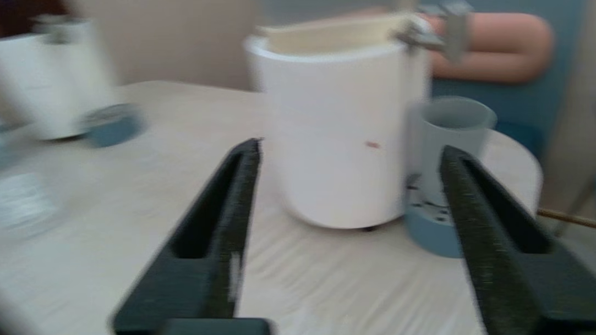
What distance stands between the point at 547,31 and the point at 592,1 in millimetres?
124

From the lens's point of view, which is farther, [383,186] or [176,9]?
[176,9]

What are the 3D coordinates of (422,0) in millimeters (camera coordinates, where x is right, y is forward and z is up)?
(432, 1205, 582)

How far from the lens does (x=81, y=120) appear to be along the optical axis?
2.987ft

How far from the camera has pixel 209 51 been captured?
1387 mm

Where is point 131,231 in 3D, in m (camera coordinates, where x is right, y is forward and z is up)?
(-0.274, 0.601, -0.106)

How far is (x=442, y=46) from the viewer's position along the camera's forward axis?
14.47 inches

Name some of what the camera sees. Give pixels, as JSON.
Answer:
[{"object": "cup", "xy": [452, 139]}]

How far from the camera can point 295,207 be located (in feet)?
1.74

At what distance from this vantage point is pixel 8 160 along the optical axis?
2.812ft

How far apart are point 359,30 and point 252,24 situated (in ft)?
4.12

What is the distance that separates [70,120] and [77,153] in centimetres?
8.4

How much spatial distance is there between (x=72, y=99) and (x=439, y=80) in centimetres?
117.9

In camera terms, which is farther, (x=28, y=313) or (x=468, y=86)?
(x=468, y=86)

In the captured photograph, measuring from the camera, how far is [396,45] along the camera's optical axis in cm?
37.1

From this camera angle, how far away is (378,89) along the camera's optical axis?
37.6cm

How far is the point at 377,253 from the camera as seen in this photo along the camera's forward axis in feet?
1.50

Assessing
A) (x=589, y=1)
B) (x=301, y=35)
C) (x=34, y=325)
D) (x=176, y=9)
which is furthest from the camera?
(x=176, y=9)
